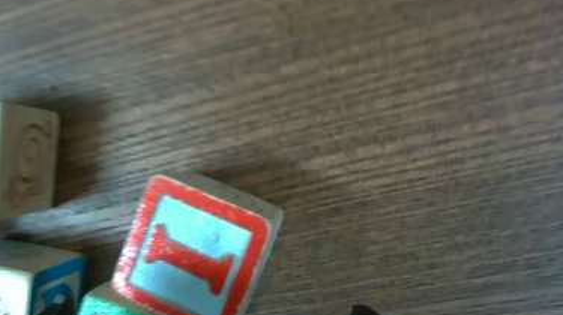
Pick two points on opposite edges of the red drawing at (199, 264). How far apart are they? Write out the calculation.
Physical size ~ 1.9 cm
Edge pixels: (151, 243), (228, 277)
Size in pixels = sqrt((228 - 151)**2 + (277 - 243)**2) = 84 px
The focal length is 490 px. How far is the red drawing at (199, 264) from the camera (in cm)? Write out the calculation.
Depth = focal length * physical size / size in pixels = 490 * 1.9 / 84 = 11.1 cm
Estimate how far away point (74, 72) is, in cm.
15.3
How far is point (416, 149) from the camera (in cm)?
12.9
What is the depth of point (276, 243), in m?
0.136
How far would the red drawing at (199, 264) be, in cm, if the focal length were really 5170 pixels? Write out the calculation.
Depth = focal length * physical size / size in pixels = 5170 * 1.9 / 84 = 116.9 cm
